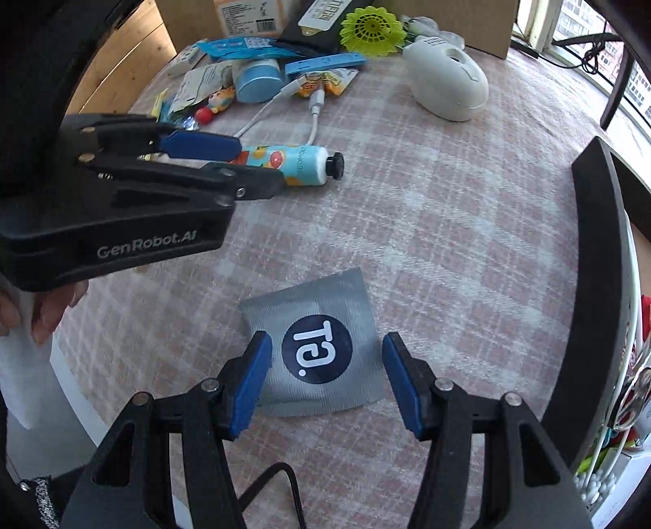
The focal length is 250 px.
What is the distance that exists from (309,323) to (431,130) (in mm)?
155

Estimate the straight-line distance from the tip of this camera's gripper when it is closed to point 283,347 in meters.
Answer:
0.03

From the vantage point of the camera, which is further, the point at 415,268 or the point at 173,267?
the point at 173,267

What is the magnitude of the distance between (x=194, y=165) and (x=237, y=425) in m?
0.20

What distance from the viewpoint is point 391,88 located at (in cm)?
16.1

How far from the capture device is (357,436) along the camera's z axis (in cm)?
11.8

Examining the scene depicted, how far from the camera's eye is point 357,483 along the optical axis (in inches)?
4.34

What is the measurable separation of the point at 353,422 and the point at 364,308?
0.213 ft

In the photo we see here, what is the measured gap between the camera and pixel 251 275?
149 millimetres

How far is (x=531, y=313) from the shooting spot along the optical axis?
11.1 cm

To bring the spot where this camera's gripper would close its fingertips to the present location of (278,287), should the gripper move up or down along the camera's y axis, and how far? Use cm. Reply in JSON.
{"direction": "up", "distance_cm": 2.8}

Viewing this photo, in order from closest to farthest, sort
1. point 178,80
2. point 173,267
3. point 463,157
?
1. point 463,157
2. point 173,267
3. point 178,80

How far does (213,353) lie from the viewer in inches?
5.64

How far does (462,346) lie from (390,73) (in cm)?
22.3

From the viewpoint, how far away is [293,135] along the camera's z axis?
16.6cm

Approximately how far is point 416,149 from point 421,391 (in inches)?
5.67

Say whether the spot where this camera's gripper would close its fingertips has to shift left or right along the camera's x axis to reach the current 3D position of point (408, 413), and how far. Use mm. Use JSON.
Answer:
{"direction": "right", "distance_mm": 28}

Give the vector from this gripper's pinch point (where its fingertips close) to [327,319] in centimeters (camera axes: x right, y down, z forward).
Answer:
(-0.1, -1.2, 0.1)

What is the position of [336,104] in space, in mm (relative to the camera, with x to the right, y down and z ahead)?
(8, -133, 166)

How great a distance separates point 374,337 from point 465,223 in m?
0.09

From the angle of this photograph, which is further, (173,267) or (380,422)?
(173,267)

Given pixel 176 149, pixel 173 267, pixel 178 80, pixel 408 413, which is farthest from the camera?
pixel 178 80

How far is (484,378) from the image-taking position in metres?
0.11

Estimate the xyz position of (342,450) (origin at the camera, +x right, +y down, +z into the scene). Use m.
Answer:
(0.009, 0.102, 0.117)

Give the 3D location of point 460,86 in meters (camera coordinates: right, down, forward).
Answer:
(0.088, -0.122, 0.112)

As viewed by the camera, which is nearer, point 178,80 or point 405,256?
point 405,256

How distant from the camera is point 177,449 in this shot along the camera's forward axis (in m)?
0.13
